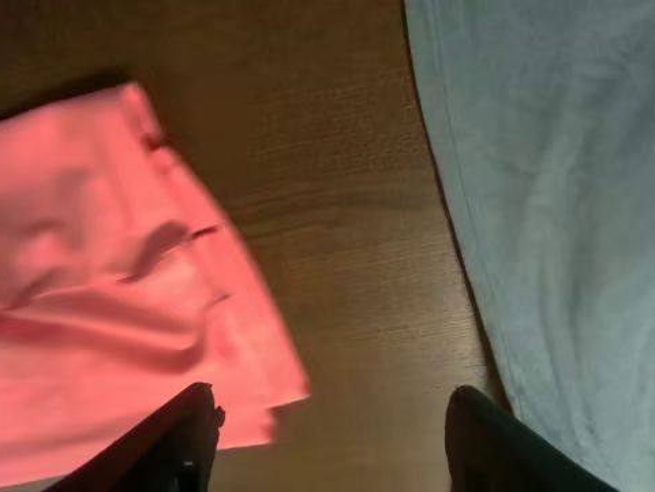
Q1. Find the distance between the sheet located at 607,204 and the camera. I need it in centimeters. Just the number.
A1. 21.9

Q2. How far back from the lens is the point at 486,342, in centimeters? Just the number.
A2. 27.2

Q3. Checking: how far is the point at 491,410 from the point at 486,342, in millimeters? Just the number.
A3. 208

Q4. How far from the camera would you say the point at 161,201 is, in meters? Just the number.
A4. 0.237

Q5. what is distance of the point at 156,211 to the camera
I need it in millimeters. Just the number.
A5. 239

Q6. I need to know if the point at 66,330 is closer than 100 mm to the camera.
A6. No

